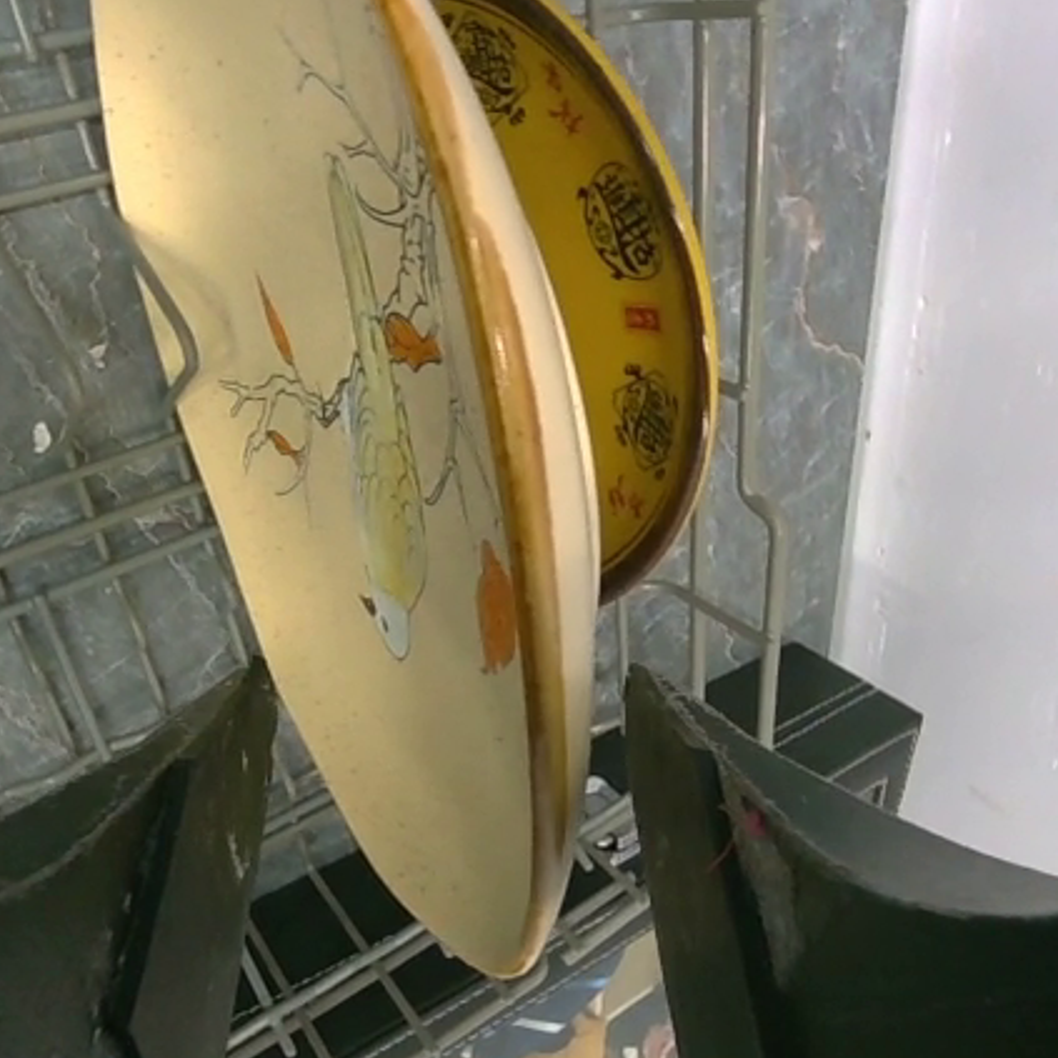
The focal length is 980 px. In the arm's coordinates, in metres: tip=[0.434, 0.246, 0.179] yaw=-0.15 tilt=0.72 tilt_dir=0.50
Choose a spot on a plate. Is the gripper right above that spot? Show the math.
Plate: at (383, 423)
Where the gripper would land: (115, 423)
Error right in the picture: about 0.015 m
Error up in the picture: about 0.030 m
Picture right, in the arm's axes = (cos(yaw), sin(yaw)) = (cos(-0.15), sin(-0.15)) = (0.989, -0.149)
Picture up, in the arm's axes = (-sin(yaw), cos(yaw)) = (0.149, 0.989)
Move = error right * picture right + error up * picture up = 0.015 * (0.989, -0.149) + 0.030 * (0.149, 0.989) = (0.019, 0.027) m
New position = tip + move = (0.434, 0.246) + (0.019, 0.027) = (0.453, 0.273) m
Distance to move = sqrt(0.019^2 + 0.027^2) = 0.033 m
Lined up (within 0.02 m)? 0.033 >= 0.02, so no
